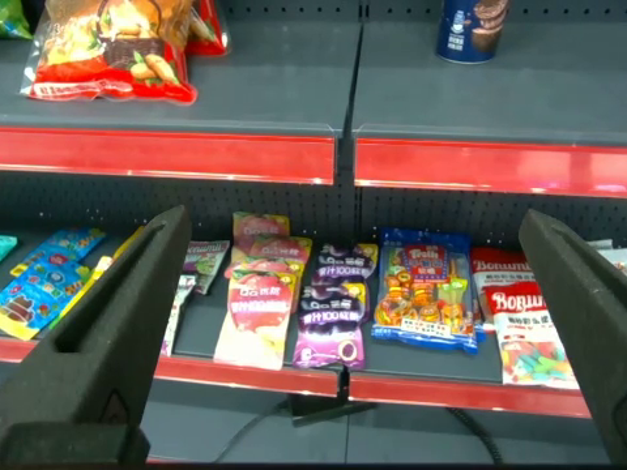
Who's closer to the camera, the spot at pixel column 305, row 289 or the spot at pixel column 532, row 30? the spot at pixel column 532, row 30
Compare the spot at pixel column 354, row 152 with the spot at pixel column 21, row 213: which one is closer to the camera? the spot at pixel column 354, row 152
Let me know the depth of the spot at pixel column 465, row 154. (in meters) approx. 0.350 metres
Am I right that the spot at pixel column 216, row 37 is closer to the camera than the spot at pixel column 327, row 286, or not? yes
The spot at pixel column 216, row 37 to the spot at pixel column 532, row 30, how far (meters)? approx. 0.385 metres
